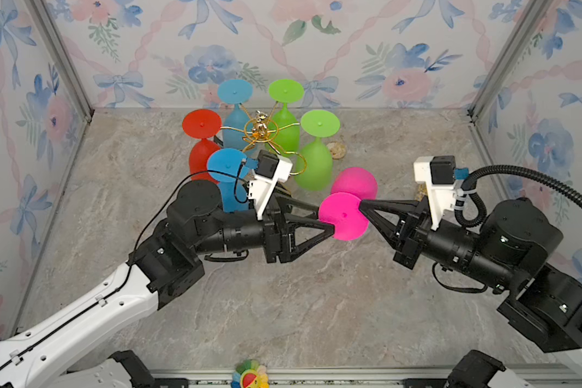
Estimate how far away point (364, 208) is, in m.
0.60
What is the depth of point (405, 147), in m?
1.15
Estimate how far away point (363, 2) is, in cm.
100.1
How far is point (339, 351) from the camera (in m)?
0.82
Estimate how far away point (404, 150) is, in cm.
114.4
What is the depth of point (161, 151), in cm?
113.8
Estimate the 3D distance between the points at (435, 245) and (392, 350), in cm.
39.8
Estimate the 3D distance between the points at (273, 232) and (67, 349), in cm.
27.2
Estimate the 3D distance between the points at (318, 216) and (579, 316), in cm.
33.1
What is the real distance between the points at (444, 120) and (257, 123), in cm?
71.4
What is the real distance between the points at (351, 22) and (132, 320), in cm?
86.4
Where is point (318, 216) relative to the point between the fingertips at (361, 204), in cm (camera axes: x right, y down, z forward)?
-5.9, 2.2, 3.0
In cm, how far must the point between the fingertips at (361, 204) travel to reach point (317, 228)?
7.9
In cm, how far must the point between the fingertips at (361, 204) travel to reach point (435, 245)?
11.5
